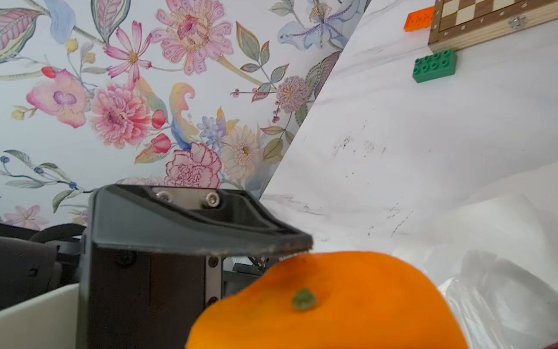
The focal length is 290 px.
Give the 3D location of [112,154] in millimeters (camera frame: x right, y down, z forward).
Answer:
(-338, -39, 660)

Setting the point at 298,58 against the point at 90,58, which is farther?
the point at 298,58

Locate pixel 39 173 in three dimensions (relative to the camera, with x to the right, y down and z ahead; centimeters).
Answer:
(-45.0, -0.1, 62.9)

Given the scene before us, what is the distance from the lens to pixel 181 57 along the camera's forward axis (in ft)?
2.07

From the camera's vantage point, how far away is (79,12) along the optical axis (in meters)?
0.55

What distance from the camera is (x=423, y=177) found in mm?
406

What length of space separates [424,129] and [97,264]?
44.2 centimetres

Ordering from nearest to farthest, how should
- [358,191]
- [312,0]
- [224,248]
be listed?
[224,248] → [358,191] → [312,0]

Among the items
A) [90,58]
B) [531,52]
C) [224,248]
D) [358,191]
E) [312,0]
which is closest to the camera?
[224,248]

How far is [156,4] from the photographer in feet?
1.90

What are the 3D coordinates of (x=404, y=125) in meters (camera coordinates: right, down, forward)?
(0.214, -0.078, 0.466)

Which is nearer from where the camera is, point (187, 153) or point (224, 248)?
point (224, 248)

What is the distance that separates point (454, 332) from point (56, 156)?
72.9 centimetres

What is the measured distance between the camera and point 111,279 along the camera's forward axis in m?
0.12

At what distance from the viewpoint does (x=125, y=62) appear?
601 millimetres

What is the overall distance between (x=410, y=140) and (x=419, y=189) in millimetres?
84

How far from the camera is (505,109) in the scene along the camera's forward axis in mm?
341

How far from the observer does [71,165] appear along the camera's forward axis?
2.101ft

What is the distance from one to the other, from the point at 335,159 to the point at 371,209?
5.67 inches

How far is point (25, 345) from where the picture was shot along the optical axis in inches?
4.39

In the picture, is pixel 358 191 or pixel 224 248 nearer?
pixel 224 248

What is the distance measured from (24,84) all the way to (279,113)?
476 millimetres

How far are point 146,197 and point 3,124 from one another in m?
0.63
